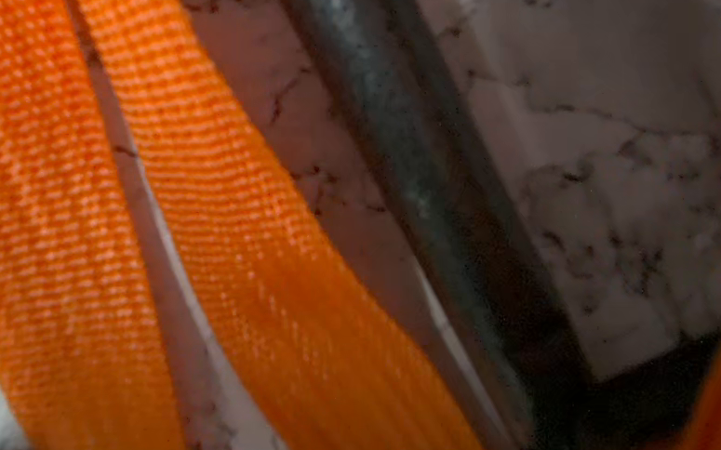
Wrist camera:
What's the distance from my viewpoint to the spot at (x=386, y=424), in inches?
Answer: 3.8 inches.
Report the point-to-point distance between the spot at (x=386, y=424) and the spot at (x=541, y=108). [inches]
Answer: 1.9 inches.
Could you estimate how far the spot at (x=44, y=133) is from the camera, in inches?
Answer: 2.9 inches.
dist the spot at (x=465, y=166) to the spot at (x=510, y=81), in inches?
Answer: 0.6 inches.
